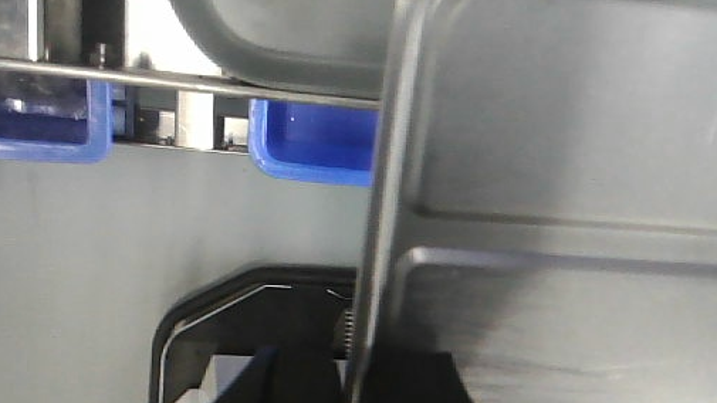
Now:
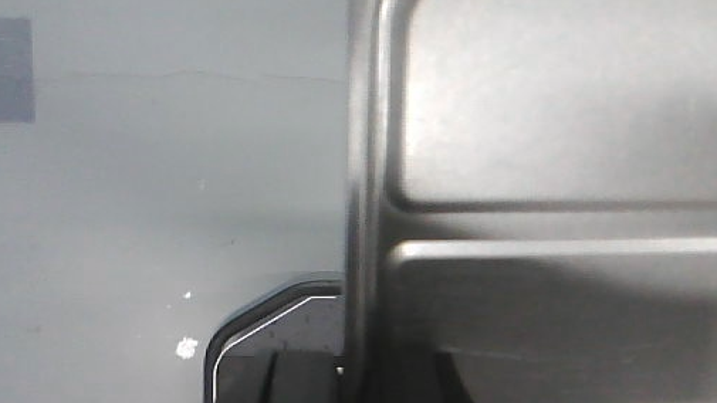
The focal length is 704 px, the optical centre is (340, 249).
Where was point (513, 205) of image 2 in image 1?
[520, 215]
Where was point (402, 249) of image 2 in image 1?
[413, 253]
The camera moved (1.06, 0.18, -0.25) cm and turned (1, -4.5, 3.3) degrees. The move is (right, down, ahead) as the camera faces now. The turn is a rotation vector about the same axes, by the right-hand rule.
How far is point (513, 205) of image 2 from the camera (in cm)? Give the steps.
In image 1: (520, 215)
Lens distortion: small
With the camera's turn undone = (520, 215) rotated by (-1, 4.5, -3.3) degrees = (578, 214)
Shift in x = 578 - 513 = 65 px
Pixels from centre = 578 - 340 = 238 px
Depth = (focal length × move right - pixels from centre × move ahead) / shift = (704 × 1.06 - 238 × (-0.25)) / 65 = (746.24 - (-59.5)) / 65 = 805.74 / 65 = 12.4 cm
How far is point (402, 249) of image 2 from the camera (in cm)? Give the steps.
In image 1: (413, 253)
Lens distortion: small
With the camera's turn undone = (413, 253) rotated by (-1, 4.5, -3.3) degrees = (470, 260)
Shift in x = 470 - 402 = 68 px
Pixels from centre = 470 - 340 = 130 px
Depth = (focal length × move right - pixels from centre × move ahead) / shift = (704 × 1.06 - 130 × (-0.25)) / 68 = (746.24 - (-32.5)) / 68 = 778.74 / 68 = 11.5 cm
